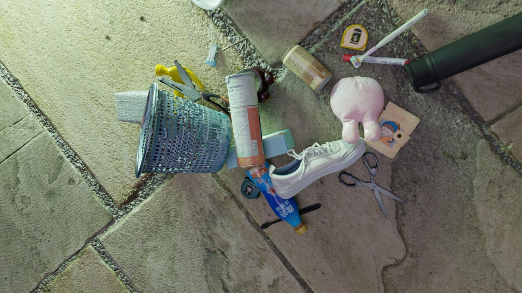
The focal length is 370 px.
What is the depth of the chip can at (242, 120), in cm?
87.9
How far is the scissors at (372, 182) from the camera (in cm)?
92.5
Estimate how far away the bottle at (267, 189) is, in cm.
97.5
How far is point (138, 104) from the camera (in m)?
0.981
